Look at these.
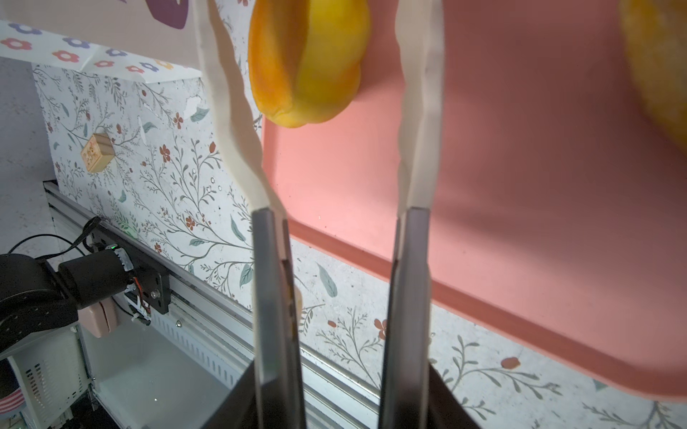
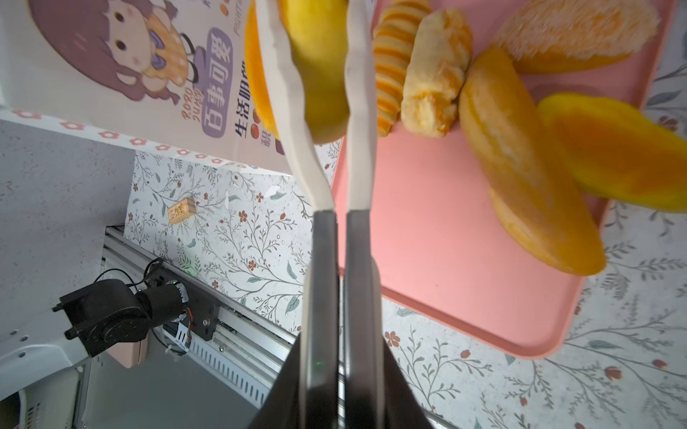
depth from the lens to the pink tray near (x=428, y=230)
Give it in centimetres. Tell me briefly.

Estimated at 27.8 centimeters.

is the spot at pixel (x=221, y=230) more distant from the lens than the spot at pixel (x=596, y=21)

Yes.

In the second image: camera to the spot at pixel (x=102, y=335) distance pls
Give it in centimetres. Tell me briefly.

Close to 32.2 centimeters.

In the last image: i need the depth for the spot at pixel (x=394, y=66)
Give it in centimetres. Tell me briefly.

It's about 26.1 centimeters away.

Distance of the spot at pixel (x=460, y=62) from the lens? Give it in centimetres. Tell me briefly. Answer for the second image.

Close to 23.0 centimeters.

